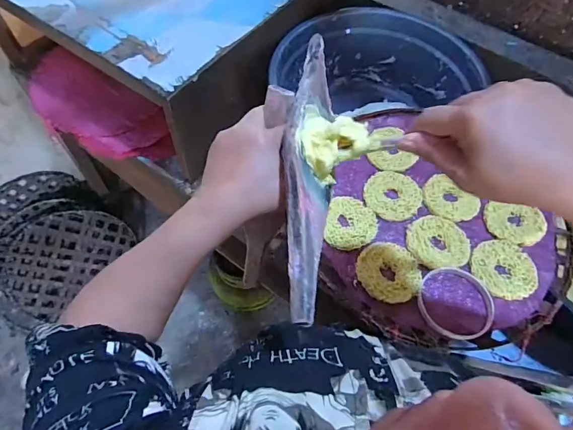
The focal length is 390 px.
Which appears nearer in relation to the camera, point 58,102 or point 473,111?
point 473,111

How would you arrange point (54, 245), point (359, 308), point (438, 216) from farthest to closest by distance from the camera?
1. point (54, 245)
2. point (438, 216)
3. point (359, 308)

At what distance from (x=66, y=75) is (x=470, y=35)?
0.978 meters

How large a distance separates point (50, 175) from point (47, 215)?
0.438 ft

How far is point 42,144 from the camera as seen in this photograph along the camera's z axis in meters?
1.265

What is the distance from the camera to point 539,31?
35.63 inches

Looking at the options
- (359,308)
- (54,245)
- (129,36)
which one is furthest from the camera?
(54,245)

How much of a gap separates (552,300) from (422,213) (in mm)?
189

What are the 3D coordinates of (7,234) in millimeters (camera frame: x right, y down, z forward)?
(-913, 64, 1289)

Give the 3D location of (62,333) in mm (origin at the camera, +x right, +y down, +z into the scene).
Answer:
(-180, 95, 315)

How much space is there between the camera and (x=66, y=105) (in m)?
0.927

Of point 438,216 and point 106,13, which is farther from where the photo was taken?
point 106,13

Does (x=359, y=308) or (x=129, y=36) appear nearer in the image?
(x=359, y=308)

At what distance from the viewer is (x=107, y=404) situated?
256mm

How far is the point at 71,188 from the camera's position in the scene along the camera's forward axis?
139.4cm

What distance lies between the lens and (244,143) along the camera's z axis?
323 millimetres

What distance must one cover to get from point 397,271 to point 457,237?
0.343ft

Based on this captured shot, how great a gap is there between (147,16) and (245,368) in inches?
26.18

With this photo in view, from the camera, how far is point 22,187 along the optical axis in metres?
1.276

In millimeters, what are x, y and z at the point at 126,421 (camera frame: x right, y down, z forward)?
(-97, 125, 239)

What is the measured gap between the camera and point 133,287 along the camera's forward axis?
0.325m

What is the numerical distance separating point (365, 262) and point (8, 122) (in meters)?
1.158

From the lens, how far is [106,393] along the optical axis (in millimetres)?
265
